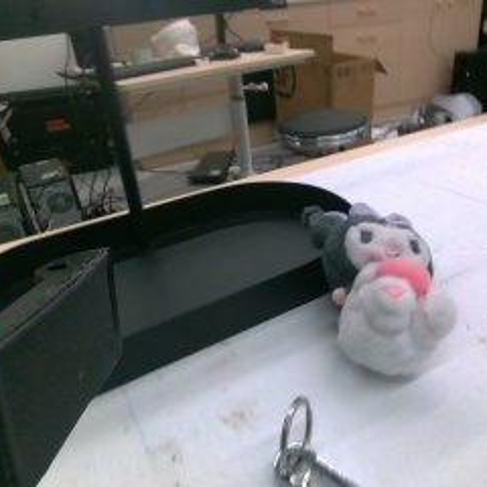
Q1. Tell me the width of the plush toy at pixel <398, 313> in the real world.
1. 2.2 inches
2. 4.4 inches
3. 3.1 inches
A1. 1

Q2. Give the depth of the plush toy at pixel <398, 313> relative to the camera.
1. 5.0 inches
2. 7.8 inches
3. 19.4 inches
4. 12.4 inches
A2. 2

